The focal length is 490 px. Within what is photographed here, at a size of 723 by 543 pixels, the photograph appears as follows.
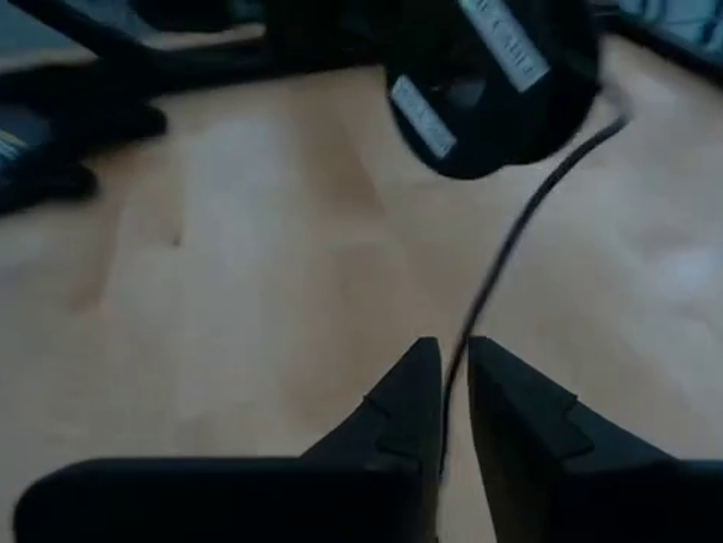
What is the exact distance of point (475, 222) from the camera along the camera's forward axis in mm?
309

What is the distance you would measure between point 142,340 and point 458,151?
0.630ft

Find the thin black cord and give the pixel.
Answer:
[514, 231]

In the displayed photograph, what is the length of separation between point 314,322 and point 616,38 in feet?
1.62

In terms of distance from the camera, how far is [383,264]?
0.29 m

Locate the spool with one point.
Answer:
(485, 68)

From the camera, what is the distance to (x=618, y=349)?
8.96 inches

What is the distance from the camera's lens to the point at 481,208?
12.49 inches

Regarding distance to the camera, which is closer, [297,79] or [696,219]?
[696,219]

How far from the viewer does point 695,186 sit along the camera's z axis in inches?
12.44

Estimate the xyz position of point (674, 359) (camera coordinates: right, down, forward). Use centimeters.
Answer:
(15.0, 4.2, 22.0)

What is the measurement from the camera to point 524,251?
11.19 inches

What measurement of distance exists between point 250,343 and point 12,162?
25.4cm

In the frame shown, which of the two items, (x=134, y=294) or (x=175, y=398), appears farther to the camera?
(x=134, y=294)

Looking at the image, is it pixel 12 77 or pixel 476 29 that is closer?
pixel 476 29

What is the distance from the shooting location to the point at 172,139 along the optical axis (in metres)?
0.42

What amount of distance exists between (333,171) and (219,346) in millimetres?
166

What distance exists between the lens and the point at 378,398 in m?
0.07

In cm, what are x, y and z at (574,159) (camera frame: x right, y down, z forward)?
(15.9, -8.4, 35.1)
